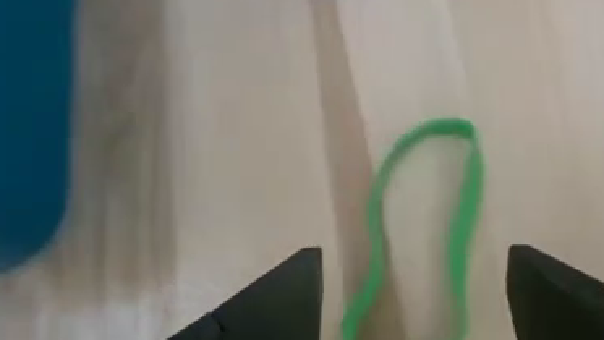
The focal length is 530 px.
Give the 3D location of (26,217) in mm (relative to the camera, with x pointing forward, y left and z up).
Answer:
(129, 62, -11)

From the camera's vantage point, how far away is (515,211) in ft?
0.47

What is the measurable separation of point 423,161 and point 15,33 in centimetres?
10.6

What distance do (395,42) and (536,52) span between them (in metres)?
0.04

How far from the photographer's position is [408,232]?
0.471 feet

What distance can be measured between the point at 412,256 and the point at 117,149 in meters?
0.09

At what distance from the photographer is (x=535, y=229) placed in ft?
0.47

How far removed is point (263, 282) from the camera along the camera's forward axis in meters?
0.09

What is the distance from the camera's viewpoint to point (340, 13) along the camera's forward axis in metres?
0.17

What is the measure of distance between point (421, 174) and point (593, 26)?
0.253 ft

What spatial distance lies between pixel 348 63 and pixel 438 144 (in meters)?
0.04

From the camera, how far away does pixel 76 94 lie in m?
0.16

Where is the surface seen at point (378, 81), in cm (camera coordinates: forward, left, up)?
(15.7, -2.3, 2.7)

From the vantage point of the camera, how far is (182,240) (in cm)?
14.7

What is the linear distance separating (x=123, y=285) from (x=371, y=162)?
0.07m

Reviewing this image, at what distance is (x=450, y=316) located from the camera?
0.447 ft

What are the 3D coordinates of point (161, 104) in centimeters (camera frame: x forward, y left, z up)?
(15.9, 4.0, 1.9)

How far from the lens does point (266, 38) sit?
0.16 metres
